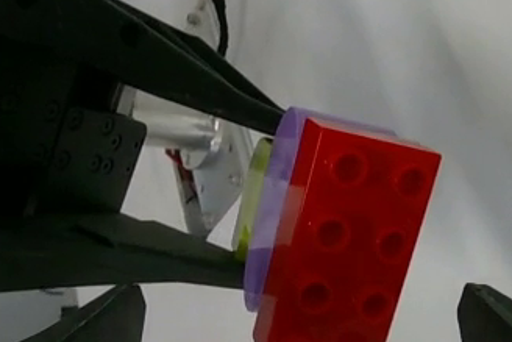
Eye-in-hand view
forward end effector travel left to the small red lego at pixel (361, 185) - 16 millimeters
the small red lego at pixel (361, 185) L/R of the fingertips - right
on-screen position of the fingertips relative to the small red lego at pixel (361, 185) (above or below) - below
